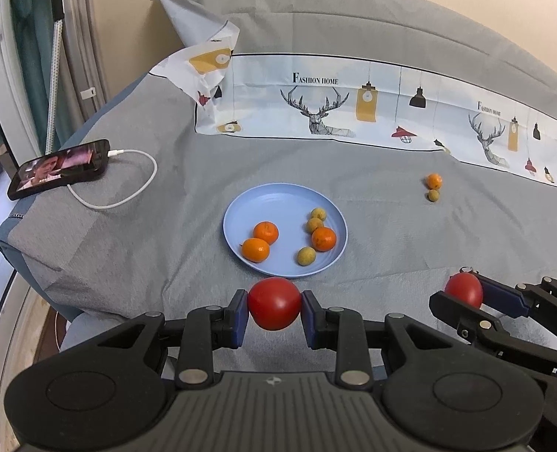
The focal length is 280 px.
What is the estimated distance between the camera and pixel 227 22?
1.817 feet

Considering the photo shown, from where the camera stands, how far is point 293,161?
584 millimetres

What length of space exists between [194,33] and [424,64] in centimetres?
64.5

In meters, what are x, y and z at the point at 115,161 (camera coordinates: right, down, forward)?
(-0.219, -0.087, 0.317)

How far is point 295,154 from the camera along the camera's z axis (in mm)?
602

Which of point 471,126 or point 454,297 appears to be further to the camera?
point 471,126

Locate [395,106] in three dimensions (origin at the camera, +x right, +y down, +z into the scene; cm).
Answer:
(34.9, -35.5, 71.2)

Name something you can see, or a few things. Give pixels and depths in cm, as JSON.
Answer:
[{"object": "blue plate", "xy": [284, 197], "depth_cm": 49.5}, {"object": "red tomato", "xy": [274, 303], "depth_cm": 13.4}, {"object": "grey bedcover", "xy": [136, 242], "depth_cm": 33.2}]

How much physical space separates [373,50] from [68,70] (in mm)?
912

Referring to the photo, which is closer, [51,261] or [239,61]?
[51,261]

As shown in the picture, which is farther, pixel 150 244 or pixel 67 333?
pixel 150 244

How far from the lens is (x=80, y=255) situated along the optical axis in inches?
9.06

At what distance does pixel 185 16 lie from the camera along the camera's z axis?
541mm

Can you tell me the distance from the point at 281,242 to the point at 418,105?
0.631 metres

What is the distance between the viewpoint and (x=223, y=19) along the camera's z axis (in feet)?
1.806

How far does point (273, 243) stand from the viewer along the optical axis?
0.429 metres

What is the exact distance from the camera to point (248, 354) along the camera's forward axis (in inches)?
12.43

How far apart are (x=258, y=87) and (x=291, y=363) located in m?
0.675
